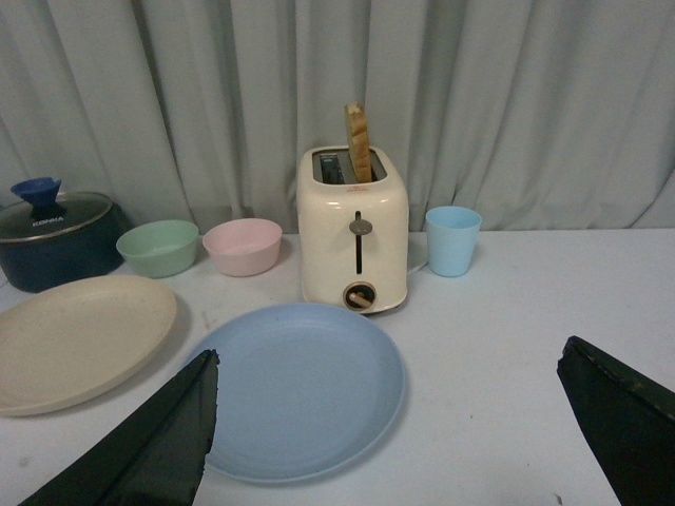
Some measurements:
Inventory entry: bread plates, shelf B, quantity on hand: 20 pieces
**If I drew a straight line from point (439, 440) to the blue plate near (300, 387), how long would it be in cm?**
14 cm.

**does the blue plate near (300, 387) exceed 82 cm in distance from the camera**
No.

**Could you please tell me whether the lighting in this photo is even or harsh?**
Fairly soft and even

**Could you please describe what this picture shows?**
A white table in front of a grey curtain holds a cream toaster with a slice of bread sticking out, a blue plate, a beige plate, a green bowl, a pink bowl, a light blue cup and a dark lidded pot, with two dark gripper fingers at the edges.

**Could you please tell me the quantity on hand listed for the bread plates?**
The listed quantity on hand is 20 pieces.

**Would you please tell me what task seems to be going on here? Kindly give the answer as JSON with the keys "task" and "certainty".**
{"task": "handling bread at a toaster, perhaps moving it to or from a plate", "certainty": "moderate"}

